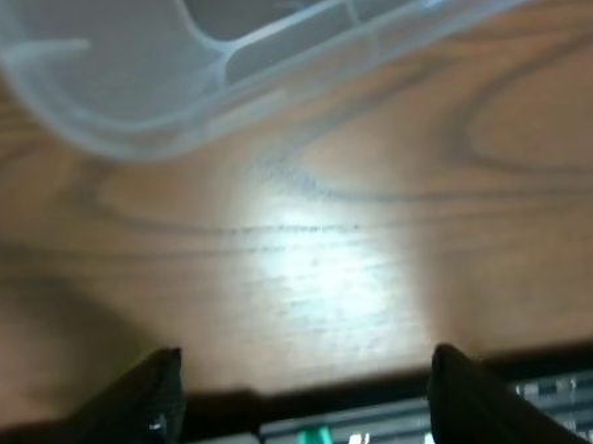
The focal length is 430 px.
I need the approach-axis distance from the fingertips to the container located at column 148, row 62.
approx. 15.4 cm

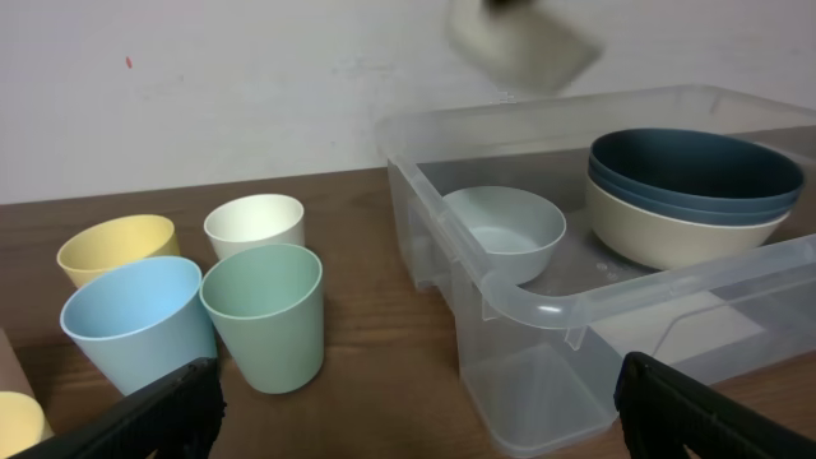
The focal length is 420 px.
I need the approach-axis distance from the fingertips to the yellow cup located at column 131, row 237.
approx. 22.8 cm

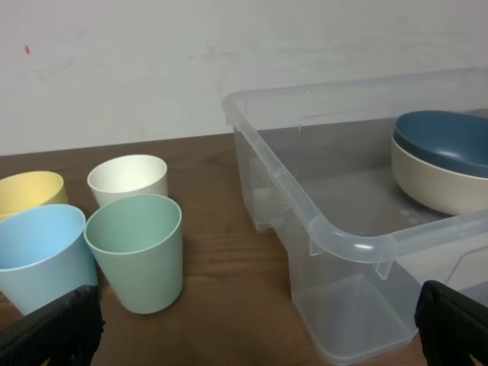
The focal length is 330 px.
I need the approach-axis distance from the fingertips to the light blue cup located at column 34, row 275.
approx. 11.0 cm

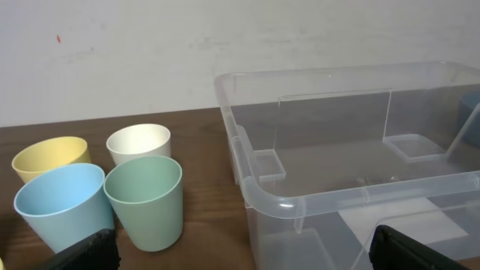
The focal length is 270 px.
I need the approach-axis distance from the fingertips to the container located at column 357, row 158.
approx. 30.4 cm

